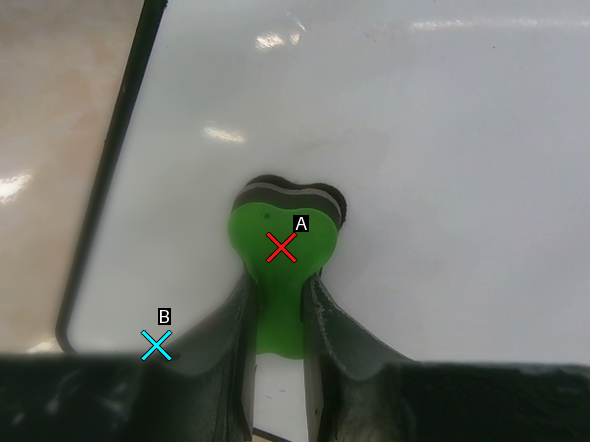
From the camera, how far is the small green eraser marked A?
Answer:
125 mm
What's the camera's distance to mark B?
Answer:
192 mm
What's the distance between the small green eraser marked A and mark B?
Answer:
108 mm
